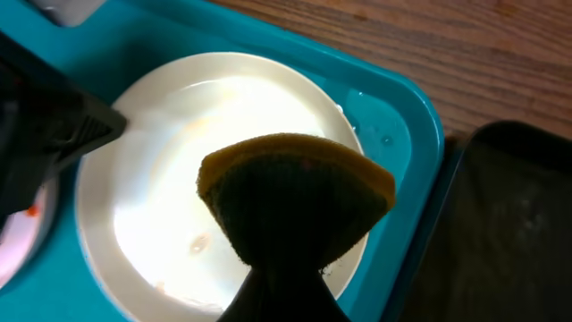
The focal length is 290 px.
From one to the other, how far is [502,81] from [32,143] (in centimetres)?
26.5

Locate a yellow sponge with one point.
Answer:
(295, 187)

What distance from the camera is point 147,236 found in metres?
0.20

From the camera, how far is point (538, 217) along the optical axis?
19.1 centimetres

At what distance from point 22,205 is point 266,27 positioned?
0.538ft

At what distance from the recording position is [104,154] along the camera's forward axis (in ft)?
0.64

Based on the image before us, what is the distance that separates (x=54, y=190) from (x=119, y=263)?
74 millimetres

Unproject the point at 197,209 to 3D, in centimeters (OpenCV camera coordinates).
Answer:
(-6.0, 3.5, 20.2)

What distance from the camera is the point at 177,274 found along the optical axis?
0.665 ft

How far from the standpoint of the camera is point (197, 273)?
20.2 centimetres

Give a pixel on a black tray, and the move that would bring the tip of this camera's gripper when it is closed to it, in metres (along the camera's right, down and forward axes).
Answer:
[509,223], offset (0.152, 0.008, 0.097)

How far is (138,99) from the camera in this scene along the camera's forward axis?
7.73 inches

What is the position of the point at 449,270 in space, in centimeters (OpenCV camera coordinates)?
(11.1, 7.4, 19.3)

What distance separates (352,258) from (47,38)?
0.886 feet

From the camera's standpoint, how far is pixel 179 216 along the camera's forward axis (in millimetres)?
203

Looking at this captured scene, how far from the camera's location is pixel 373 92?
0.20m
